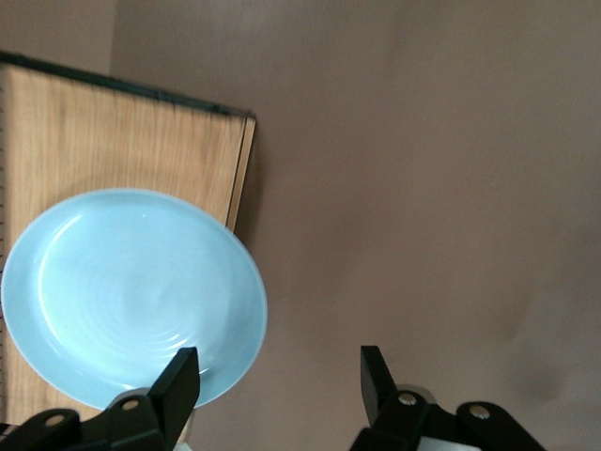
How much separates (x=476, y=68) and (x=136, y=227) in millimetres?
384

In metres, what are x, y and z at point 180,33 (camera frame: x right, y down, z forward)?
(-0.124, -0.197, 0.367)

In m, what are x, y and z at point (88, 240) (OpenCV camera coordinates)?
(-0.148, 0.009, 0.250)

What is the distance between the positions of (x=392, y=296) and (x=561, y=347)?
27.9 centimetres

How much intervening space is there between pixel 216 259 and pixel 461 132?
323 millimetres

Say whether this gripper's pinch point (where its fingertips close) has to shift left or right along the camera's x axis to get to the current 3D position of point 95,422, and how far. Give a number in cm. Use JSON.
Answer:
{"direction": "left", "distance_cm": 5.2}

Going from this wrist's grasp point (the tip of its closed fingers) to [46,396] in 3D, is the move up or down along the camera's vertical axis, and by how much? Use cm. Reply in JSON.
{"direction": "down", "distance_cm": 8.2}

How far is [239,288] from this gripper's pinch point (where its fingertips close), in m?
0.11

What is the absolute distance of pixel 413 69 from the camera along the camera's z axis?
15.55 inches

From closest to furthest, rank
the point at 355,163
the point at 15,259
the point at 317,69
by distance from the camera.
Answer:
the point at 15,259 → the point at 317,69 → the point at 355,163

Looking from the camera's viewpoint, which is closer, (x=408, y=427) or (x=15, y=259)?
(x=408, y=427)

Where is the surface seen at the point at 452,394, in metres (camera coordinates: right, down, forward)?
(0.224, 0.251, 0.541)

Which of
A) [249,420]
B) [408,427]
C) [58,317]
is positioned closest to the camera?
[408,427]

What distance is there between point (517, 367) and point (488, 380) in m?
0.05

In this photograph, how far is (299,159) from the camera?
416 mm

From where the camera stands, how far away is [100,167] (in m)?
0.25

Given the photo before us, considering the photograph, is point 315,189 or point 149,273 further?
point 315,189

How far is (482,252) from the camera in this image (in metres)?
0.47

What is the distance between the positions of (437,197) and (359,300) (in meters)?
0.16

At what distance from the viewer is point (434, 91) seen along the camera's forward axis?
0.40 metres

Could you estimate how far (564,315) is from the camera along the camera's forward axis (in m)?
0.51

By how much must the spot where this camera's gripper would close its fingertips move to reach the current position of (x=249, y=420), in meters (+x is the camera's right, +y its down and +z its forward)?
(-0.067, 0.223, 0.363)

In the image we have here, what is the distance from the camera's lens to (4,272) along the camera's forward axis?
0.24m

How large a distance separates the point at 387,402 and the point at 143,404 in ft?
0.24

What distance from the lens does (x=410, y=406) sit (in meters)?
0.11

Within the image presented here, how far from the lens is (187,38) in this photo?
37.0cm

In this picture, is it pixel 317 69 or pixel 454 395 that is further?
pixel 454 395
